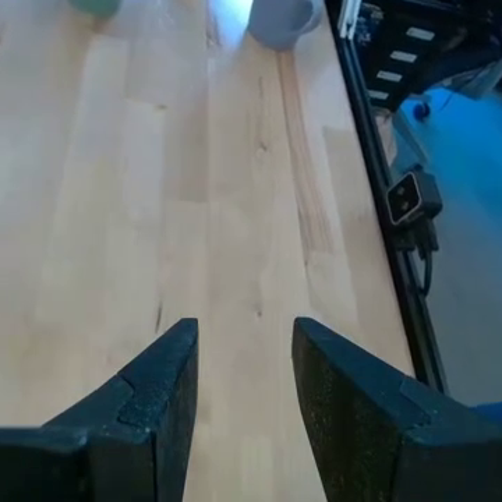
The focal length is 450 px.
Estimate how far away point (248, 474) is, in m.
0.334
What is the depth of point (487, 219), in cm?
174.3
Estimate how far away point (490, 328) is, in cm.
147.6
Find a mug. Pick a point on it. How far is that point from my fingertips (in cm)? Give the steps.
Where the fingertips would meet: pixel (244, 334), depth ≈ 11.0 cm
Mug: pixel (283, 20), depth ≈ 56.8 cm
Ahead = object depth - fingertip depth = 56.8 - 11.0 = 45.8 cm
Right of the fingertips ≈ 9.3 cm
Down from the fingertips ≈ -31.7 cm
Distance = √(ahead² + right² + down²) = √(45.8² + 9.3² + (-31.7)²) = 56.5 cm
